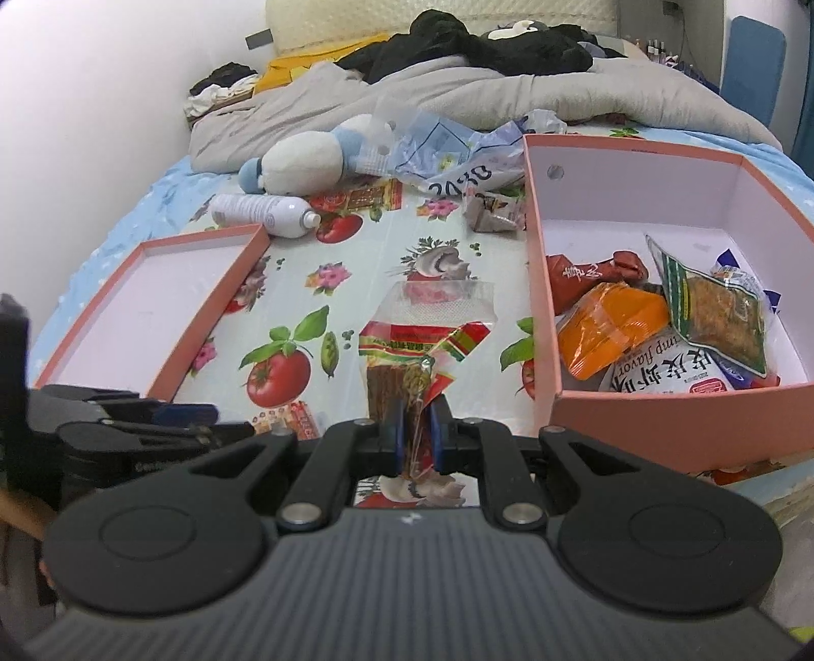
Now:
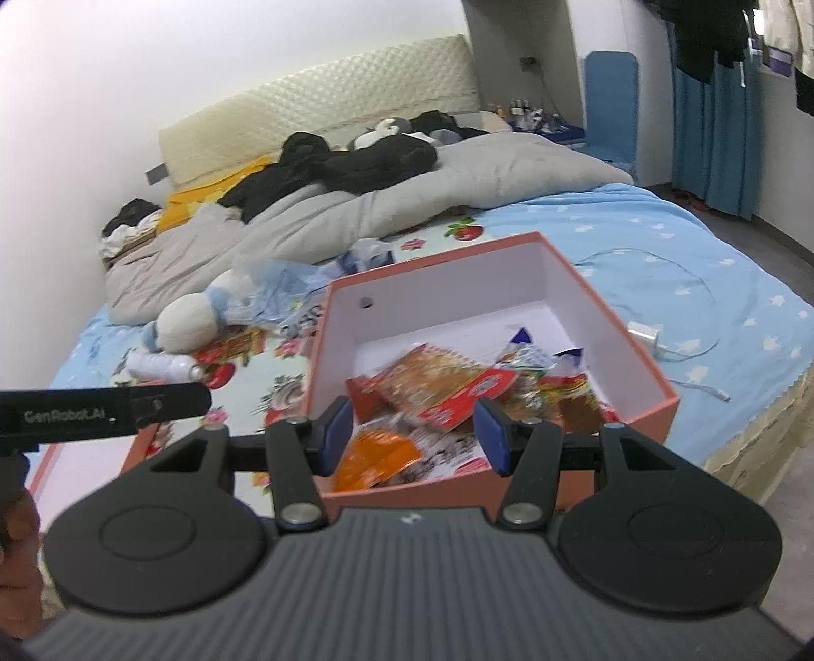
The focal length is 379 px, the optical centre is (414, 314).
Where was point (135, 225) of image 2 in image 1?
[228, 86]
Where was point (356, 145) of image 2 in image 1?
[492, 37]
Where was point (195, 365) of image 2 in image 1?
[309, 209]
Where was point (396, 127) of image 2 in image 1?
[535, 29]
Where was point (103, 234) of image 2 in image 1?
[190, 93]
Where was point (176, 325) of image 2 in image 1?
[292, 160]
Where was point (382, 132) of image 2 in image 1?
[522, 30]
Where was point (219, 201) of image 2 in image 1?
[336, 63]
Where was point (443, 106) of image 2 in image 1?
[581, 24]
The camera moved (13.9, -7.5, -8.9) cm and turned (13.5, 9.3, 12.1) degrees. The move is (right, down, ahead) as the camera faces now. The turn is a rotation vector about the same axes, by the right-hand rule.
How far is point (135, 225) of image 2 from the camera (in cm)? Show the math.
In image 1: (228, 86)
Lens distortion: too large to triangulate
Estimated depth ~ 167.1 cm
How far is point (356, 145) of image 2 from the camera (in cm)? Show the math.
In image 1: (492, 37)
Lens distortion: too large to triangulate
Estimated depth ~ 155.4 cm
